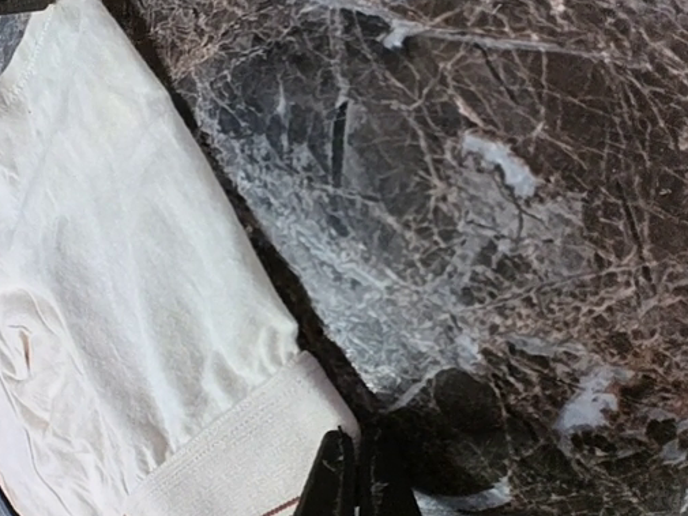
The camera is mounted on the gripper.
<question>What's the distance from my viewpoint to pixel [38, 494]? No need to be exact.</question>
<answer>Around 21 centimeters.</answer>
<question>When you look at this picture and think about how far things are from the camera, which would you say is nearer, pixel [322, 53] or pixel [662, 127]?</question>
<answer>Pixel [662, 127] is closer.</answer>
<question>Camera distance of pixel [447, 454]? No need to be exact.</question>
<answer>Somewhere near 9 centimeters.</answer>
